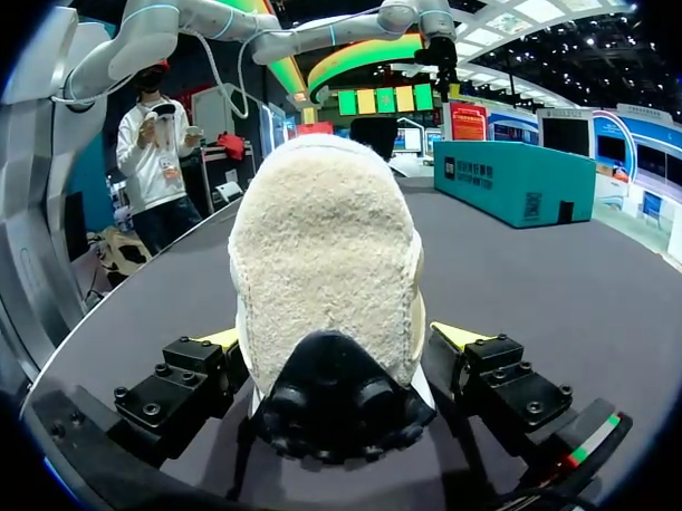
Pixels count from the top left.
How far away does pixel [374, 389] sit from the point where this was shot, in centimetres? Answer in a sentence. Seen from the camera, pixel [374, 389] lies at a depth of 5.0 centimetres.
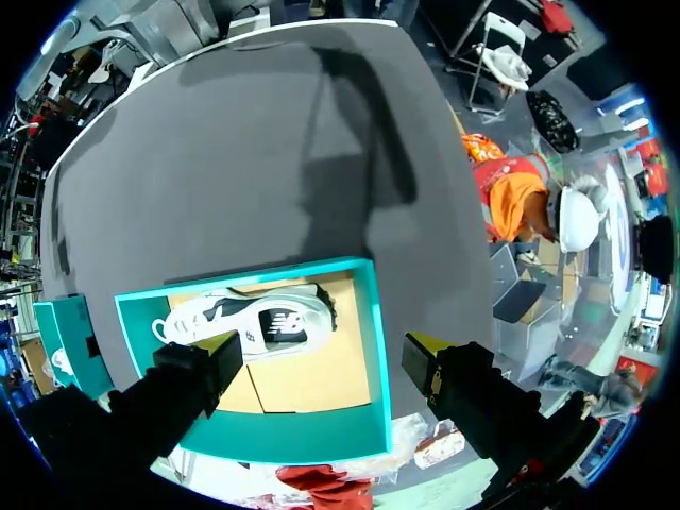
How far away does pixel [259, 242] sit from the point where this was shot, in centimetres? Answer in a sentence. Seen from the camera, pixel [259, 242] lies at a depth of 36.1 centimetres.
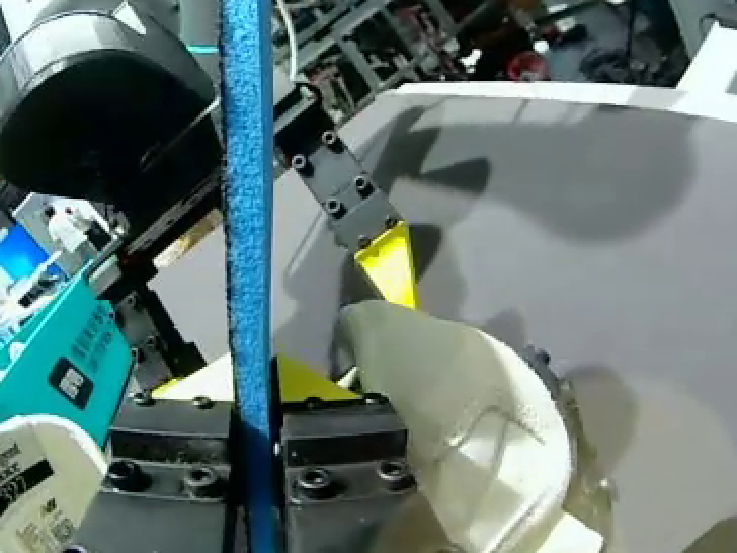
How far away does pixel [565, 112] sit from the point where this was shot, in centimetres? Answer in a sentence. Seen from the camera, pixel [565, 112] lies at a depth of 35.9 centimetres.
